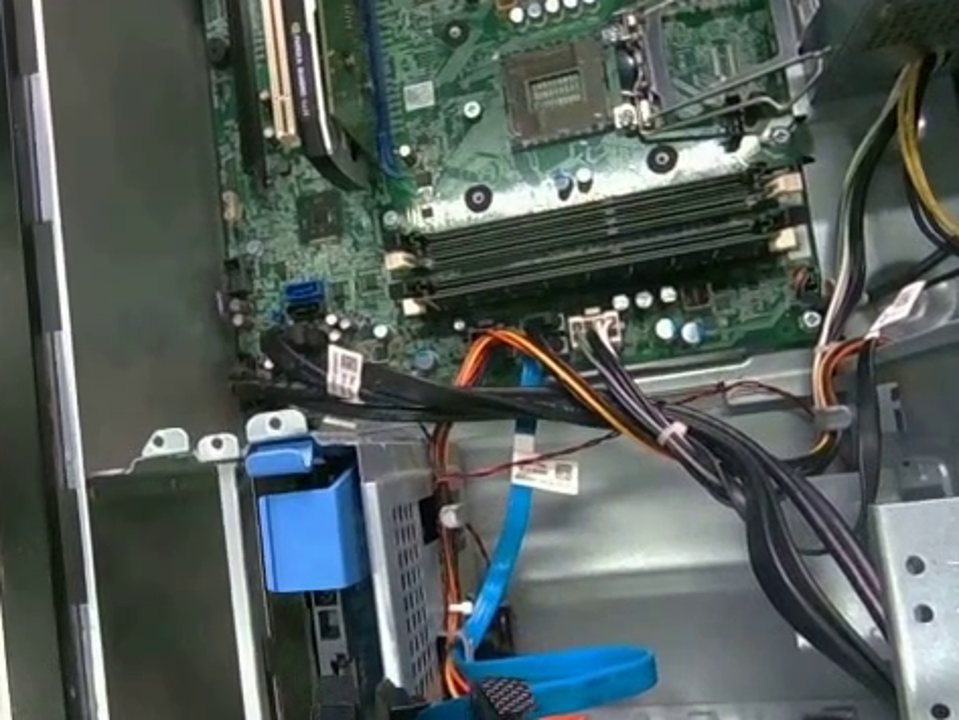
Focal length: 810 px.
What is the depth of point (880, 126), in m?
0.290
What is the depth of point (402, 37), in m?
0.359
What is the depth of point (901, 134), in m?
0.278
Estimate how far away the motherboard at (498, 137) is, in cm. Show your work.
Actual size ≈ 25.2 cm
Edge pixels: (217, 146), (803, 128)
Size in pixels = √((803 − 217)² + (146 − 128)²) = 586 px
Distance = focal length × actual size ÷ size in pixels = 810 × 25.2 ÷ 586 = 34.8 cm
